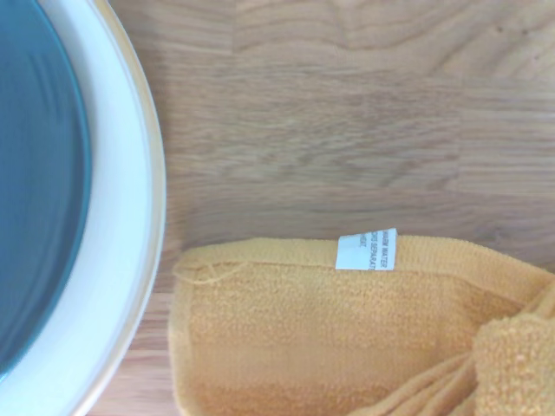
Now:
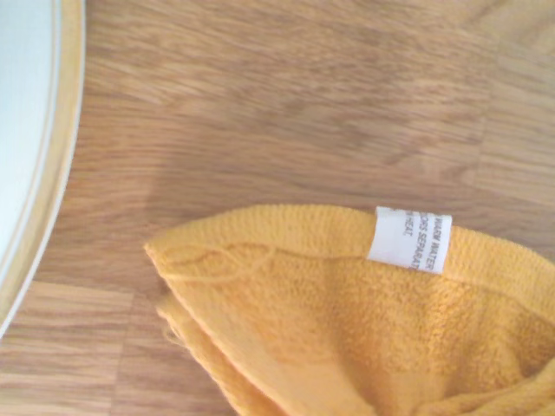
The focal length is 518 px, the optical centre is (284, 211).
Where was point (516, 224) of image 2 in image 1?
[501, 215]
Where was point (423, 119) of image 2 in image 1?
[406, 149]
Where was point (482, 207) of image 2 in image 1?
[467, 206]
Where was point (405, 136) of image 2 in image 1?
[393, 164]
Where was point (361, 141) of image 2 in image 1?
[358, 173]
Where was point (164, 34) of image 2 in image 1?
[214, 131]
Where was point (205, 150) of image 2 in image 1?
[250, 198]
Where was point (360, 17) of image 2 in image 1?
[344, 89]
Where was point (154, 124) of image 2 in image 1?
[215, 187]
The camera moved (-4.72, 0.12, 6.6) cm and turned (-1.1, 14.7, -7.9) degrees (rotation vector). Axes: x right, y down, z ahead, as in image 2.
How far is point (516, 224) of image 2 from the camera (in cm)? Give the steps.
Match in image 1: (501, 215)
Lens distortion: small
Corrected for the turn = (501, 215) rotated by (1.1, -14.7, 7.9) degrees = (356, 224)
Parallax in x = 356 - 516 = -160 px
Pixels from centre = 356 - 284 = 72 px
Depth = (focal length * move right - pixels from centre * move ahead) / parallax = (518 * (-4.72) - 72 * 6.6) / (-160) = (-2444.96 - 475.2) / (-160) = -2920.16 / (-160) = 18.3 cm
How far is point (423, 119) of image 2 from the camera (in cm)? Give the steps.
Match in image 1: (406, 149)
Lens distortion: small
Corrected for the turn = (406, 149) rotated by (1.1, -14.7, 7.9) degrees = (279, 149)
Parallax in x = 279 - 423 = -144 px
Pixels from centre = 279 - 284 = -5 px
Depth = (focal length * move right - pixels from centre * move ahead) / parallax = (518 * (-4.72) - (-5) * 6.6) / (-144) = (-2444.96 - (-33)) / (-144) = -2411.96 / (-144) = 16.7 cm
